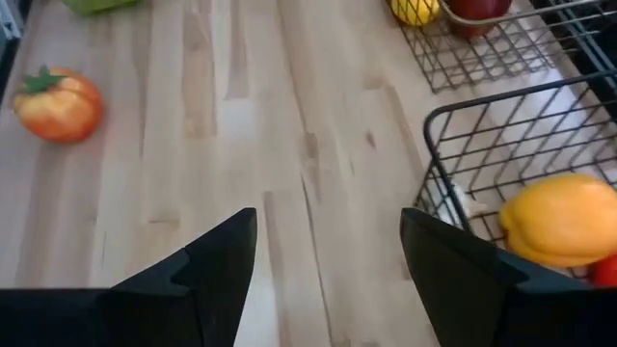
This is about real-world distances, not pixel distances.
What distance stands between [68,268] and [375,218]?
309mm

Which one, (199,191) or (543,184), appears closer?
(543,184)

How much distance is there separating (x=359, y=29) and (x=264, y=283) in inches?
13.68

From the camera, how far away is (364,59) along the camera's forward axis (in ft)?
1.34

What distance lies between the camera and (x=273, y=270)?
11.86 inches

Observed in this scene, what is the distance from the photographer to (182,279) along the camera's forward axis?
0.200 feet

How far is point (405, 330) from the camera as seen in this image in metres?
0.28

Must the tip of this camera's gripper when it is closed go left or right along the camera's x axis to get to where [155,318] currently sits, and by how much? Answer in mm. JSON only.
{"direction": "left", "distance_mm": 33}

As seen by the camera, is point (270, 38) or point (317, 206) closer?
point (317, 206)

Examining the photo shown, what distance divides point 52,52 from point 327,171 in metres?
0.42

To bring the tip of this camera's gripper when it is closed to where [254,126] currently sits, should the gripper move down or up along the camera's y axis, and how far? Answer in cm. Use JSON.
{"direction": "up", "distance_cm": 7.1}

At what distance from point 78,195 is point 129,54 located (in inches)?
8.08

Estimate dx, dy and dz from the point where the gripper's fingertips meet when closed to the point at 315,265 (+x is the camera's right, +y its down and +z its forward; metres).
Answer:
(-0.003, 0.072, 0.193)

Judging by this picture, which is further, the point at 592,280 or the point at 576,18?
the point at 576,18

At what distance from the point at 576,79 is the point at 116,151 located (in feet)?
1.46

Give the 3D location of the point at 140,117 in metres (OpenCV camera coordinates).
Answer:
(-0.205, -0.066, 0.382)

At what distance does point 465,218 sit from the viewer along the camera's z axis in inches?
7.74

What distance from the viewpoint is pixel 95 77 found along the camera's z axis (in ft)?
1.35

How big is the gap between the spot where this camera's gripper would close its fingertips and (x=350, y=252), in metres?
0.21

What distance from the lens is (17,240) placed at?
0.32 metres

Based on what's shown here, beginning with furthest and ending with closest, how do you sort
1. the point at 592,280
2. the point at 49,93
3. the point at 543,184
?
the point at 49,93, the point at 592,280, the point at 543,184

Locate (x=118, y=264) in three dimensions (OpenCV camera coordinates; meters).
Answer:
(-0.188, 0.092, 0.309)

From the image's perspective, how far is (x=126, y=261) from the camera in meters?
0.31

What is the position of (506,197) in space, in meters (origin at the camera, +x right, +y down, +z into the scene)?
(0.205, 0.027, 0.322)

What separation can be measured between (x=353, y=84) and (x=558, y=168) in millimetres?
244

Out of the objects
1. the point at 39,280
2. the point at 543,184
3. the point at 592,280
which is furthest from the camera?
the point at 39,280

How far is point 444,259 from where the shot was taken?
80 millimetres
